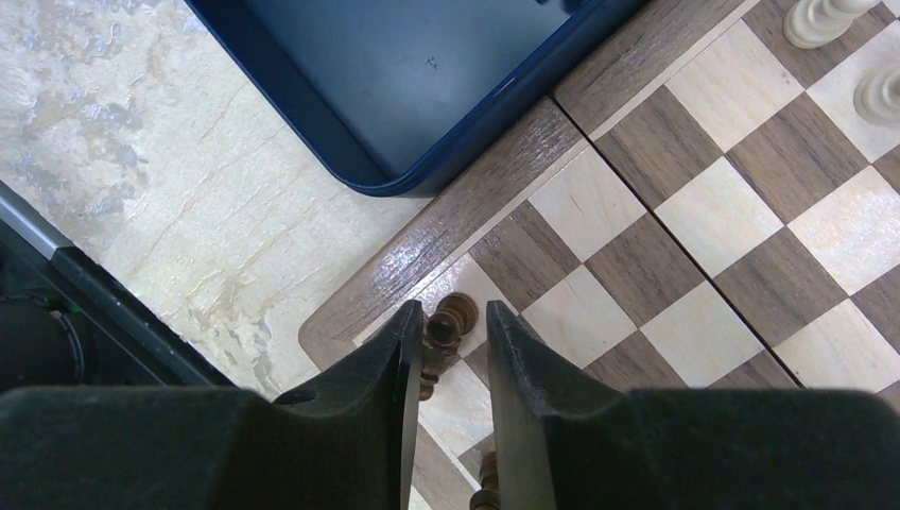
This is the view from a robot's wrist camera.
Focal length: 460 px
The lateral correction needed for the blue tray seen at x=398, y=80 is to the left.
Looking down the gripper's axis, the fingertips are behind the blue tray by 10 centimetres.
